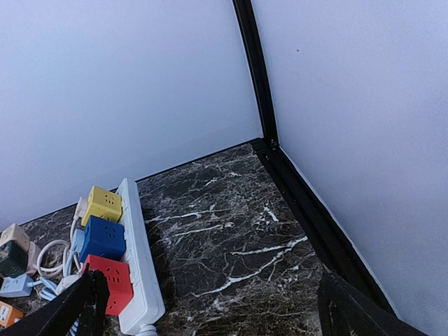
Q: Relative to the blue cube socket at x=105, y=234, which way, left or right in the camera view, is the gripper's sideways misalignment?
A: Right.
Q: With a left-right mirroring error, which side of the gripper would the blue cube socket show up on in the camera image, left or right?
A: Right.
